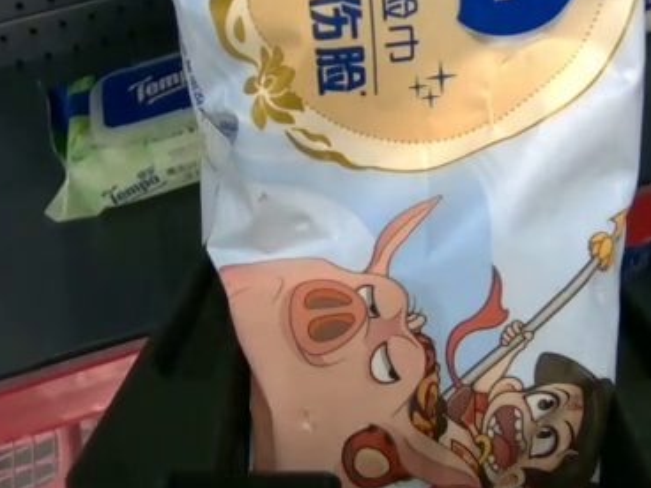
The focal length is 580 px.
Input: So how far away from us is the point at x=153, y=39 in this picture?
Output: Approx. 52.7 centimetres
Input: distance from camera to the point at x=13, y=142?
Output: Approx. 46.7 centimetres
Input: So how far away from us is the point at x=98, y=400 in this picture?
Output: Approx. 37.4 centimetres
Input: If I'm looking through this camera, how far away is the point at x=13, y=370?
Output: Approx. 35.9 centimetres
